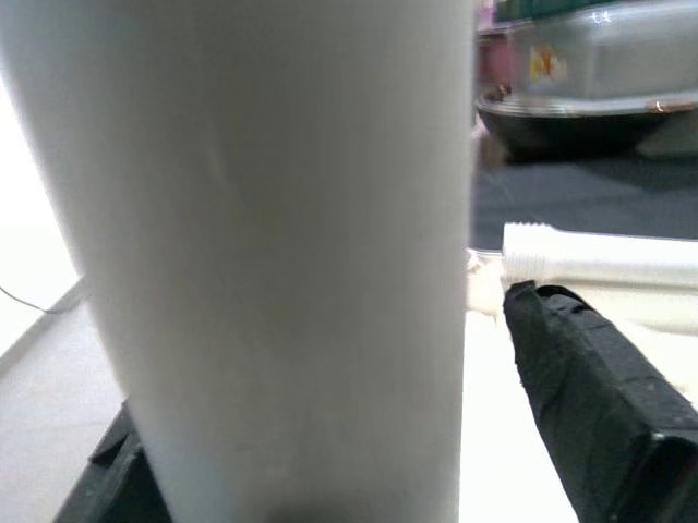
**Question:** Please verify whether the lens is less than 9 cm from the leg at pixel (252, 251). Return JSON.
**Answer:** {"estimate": true}

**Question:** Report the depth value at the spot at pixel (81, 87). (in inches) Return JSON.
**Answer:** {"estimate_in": 1.8}

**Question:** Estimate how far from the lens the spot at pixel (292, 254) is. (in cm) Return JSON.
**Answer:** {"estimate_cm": 4.9}

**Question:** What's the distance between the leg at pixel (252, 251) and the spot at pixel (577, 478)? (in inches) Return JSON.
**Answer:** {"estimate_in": 2.4}

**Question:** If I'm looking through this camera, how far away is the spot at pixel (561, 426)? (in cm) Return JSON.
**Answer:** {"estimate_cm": 7.2}

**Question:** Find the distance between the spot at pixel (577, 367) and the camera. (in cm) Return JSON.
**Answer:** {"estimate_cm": 6.8}

